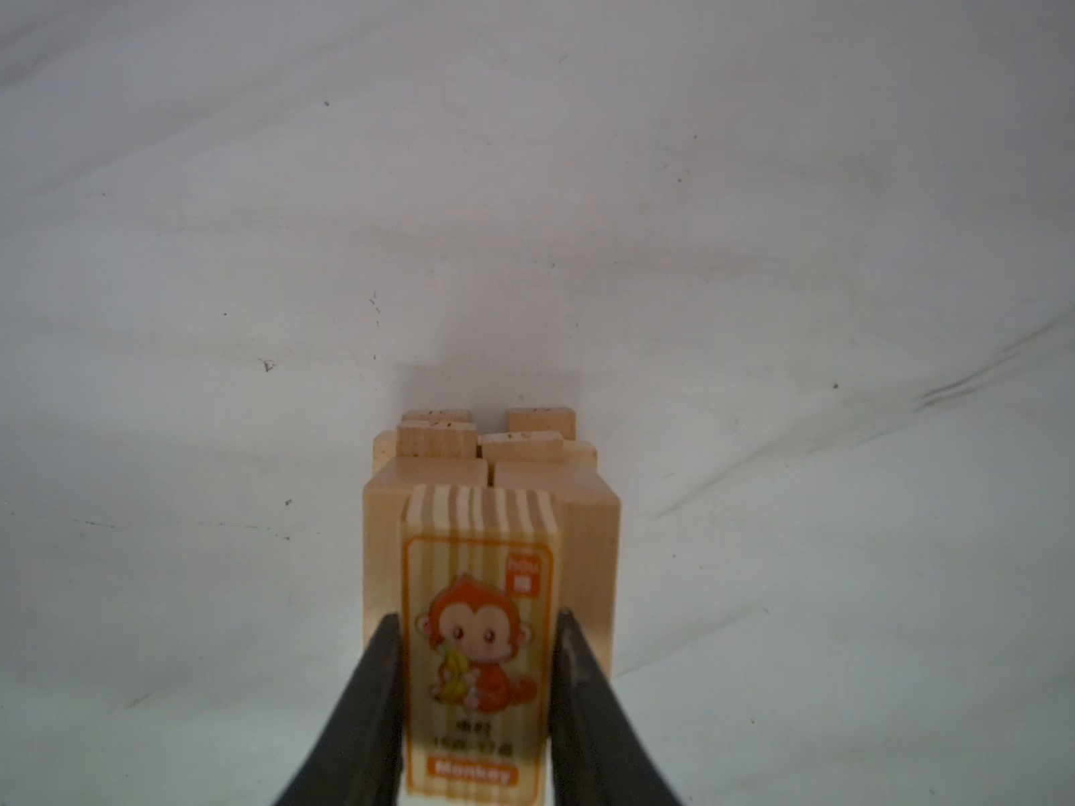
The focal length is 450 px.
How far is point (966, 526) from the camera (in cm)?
17.0
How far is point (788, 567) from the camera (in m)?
0.174
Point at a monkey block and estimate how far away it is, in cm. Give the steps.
Position in the image: (482, 535)
Endpoints: (405, 639), (553, 649)
Apparent span = sqrt((553 - 405)^2 + (649 - 639)^2) = 148 px
Physical span ≈ 2.7 cm
Distance from the camera = focal length * physical span / apparent span = 450 * 2.7 / 148 = 8.2 cm
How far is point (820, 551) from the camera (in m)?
0.173
